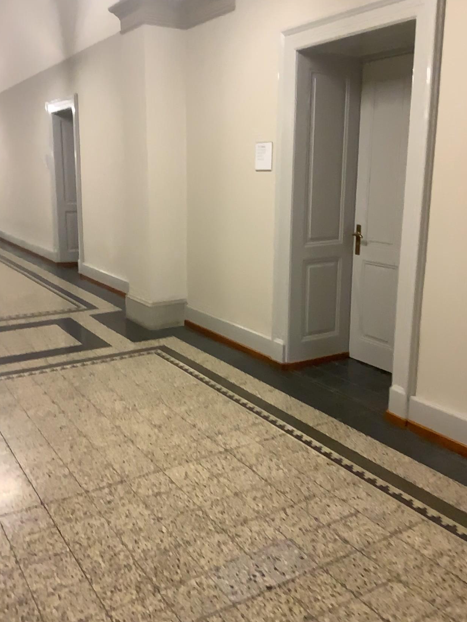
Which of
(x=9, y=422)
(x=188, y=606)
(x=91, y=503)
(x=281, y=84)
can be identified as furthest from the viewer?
(x=281, y=84)

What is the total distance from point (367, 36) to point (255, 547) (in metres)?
3.07

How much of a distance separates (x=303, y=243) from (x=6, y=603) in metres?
3.14

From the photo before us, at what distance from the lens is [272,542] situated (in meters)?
2.50

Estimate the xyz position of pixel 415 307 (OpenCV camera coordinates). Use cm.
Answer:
(106, -2, 349)

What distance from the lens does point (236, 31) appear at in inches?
189

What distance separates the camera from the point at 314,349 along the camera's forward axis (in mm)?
4759

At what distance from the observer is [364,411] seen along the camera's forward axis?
3.81m

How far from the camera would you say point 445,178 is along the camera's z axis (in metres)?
3.21

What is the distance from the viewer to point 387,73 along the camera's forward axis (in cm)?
424

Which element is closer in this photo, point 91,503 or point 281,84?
point 91,503

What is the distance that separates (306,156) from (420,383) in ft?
6.12

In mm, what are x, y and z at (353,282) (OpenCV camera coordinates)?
(957, -228, 4758)

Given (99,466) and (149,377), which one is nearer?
(99,466)

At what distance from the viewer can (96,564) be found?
7.66 ft

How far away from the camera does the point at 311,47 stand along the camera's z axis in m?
4.04

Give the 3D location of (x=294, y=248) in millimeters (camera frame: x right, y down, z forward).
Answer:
(462, -467, 4475)

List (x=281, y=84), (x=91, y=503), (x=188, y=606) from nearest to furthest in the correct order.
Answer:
(x=188, y=606)
(x=91, y=503)
(x=281, y=84)

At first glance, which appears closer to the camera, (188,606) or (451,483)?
(188,606)

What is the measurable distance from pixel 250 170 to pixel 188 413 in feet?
6.74

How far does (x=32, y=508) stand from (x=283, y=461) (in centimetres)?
127

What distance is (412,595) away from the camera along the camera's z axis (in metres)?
2.21

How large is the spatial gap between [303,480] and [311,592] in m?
0.79
